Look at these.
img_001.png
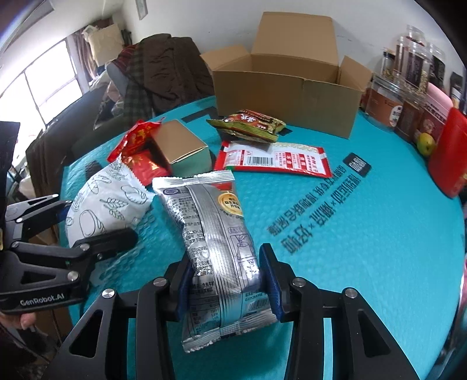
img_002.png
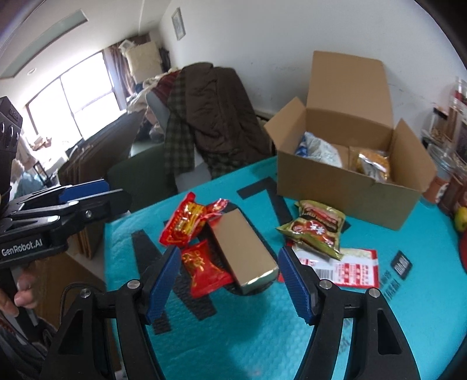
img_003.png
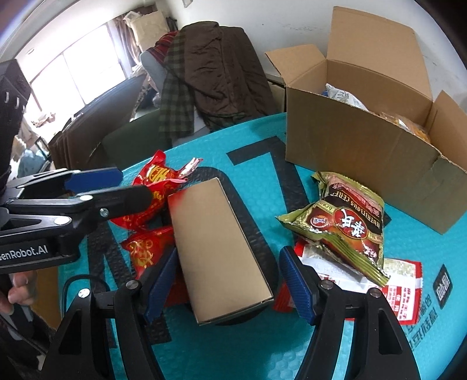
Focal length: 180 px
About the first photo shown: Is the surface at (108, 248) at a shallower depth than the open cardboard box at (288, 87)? Yes.
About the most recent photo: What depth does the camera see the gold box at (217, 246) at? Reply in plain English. The z-distance from the camera to the gold box at (217, 246) is 10.6 cm.
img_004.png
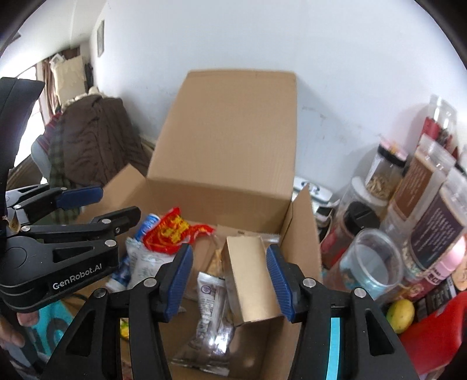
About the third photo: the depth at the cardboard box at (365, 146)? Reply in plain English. The cardboard box at (365, 146) has a depth from the camera of 11.3 cm.
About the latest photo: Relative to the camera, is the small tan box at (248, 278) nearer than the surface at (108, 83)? Yes.
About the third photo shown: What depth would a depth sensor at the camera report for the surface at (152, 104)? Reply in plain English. Seen from the camera, the surface at (152, 104) lies at a depth of 130.9 cm.
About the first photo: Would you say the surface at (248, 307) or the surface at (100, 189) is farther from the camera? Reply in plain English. Of the surface at (248, 307) and the surface at (100, 189), the one sitting further away is the surface at (100, 189).
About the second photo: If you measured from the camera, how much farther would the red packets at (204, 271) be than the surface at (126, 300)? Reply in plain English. From the camera, the red packets at (204, 271) is more distant than the surface at (126, 300) by 13.5 cm.
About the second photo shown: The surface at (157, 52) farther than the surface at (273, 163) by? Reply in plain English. Subtracting the depth of the surface at (273, 163) from that of the surface at (157, 52) gives 150.1 cm.
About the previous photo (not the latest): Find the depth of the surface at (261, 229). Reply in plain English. The camera sees the surface at (261, 229) at a depth of 14.9 cm.
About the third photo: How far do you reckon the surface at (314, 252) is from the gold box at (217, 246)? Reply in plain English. The estimated distance from the gold box at (217, 246) to the surface at (314, 252) is 7.1 cm.
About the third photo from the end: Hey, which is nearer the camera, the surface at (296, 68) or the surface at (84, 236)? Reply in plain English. Comparing the surface at (296, 68) and the surface at (84, 236), the smaller distance from the camera belongs to the surface at (296, 68).
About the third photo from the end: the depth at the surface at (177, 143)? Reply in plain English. The surface at (177, 143) has a depth from the camera of 71.3 cm.
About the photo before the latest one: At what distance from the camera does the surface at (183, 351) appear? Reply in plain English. The depth of the surface at (183, 351) is 9.5 cm.
